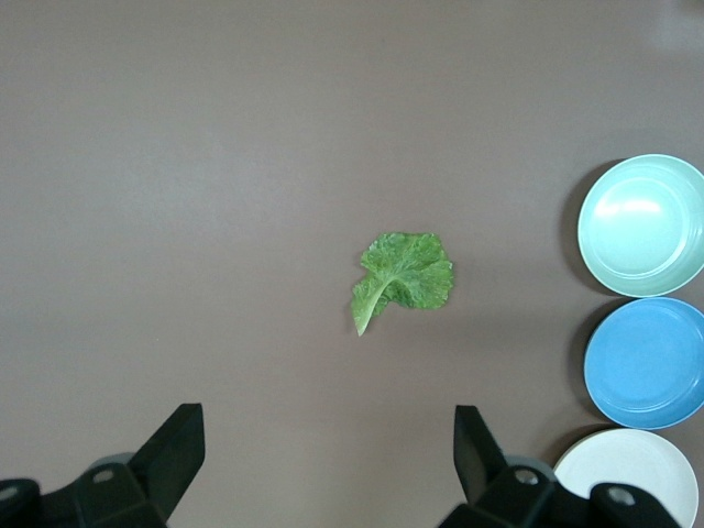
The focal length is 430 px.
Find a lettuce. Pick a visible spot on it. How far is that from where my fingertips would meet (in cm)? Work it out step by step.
Where the fingertips would meet: at (328, 429), depth: about 16.4 cm
Lettuce: at (402, 277), depth: about 60.1 cm
Ahead = object depth - fingertip depth = 60.1 - 16.4 = 43.7 cm
Right of the fingertips: about 7.6 cm
Down from the fingertips: about -5.0 cm
Total distance = sqrt(ahead^2 + right^2 + down^2) = sqrt(43.7^2 + 7.6^2 + (-5.0)^2) = 44.6 cm
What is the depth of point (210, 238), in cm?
60.9
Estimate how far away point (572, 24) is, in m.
0.583
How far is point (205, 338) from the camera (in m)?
0.626
